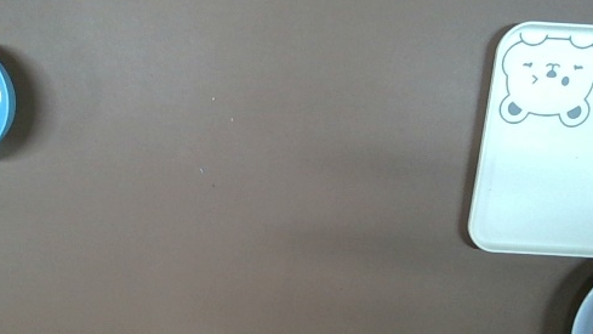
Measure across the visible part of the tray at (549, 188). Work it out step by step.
Actual size: about 27.1 cm
Edges: (547, 253), (558, 23)
Size in pixels = sqrt((558 - 547)^2 + (253 - 23)^2) = 230 px
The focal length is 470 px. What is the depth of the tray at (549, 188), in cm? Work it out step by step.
Distance = focal length * actual size / size in pixels = 470 * 27.1 / 230 = 55.4 cm
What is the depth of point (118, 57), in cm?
54.4
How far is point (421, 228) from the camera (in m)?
0.580
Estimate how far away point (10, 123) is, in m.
0.530
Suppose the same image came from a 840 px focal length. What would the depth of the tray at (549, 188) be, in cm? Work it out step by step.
Distance = focal length * actual size / size in pixels = 840 * 27.1 / 230 = 99.0 cm
